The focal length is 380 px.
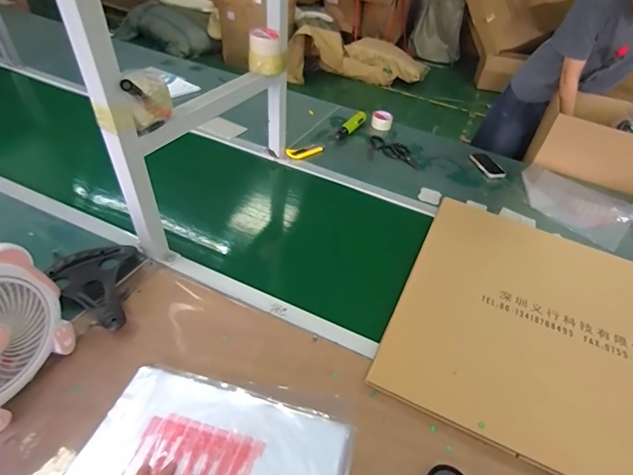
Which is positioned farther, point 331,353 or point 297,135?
point 297,135

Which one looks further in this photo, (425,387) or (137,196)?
(137,196)

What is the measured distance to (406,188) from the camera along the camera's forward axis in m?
1.212

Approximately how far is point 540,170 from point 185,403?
1.352 m

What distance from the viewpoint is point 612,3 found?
1106 millimetres

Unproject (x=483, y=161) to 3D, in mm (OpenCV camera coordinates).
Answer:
(620, -280, 1345)

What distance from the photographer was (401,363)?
74.6cm

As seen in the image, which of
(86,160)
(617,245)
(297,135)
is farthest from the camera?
(86,160)

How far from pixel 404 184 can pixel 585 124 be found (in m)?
0.667

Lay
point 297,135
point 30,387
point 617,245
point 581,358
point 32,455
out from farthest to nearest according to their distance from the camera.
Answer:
1. point 297,135
2. point 617,245
3. point 581,358
4. point 30,387
5. point 32,455

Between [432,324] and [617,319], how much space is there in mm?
462

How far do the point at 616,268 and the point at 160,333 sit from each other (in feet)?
3.766

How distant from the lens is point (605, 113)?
1.396 meters

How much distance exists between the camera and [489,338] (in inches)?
31.31

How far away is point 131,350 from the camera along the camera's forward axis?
0.760m

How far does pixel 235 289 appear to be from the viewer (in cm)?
87.7

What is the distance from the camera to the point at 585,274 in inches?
37.23

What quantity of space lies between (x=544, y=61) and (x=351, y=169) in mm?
865

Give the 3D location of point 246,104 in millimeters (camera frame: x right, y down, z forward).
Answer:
(-241, -463, 1338)

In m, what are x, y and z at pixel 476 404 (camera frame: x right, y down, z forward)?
(0.303, 0.315, 0.688)

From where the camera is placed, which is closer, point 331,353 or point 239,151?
point 331,353

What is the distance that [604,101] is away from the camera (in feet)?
4.508

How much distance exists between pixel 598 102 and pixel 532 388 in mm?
1262
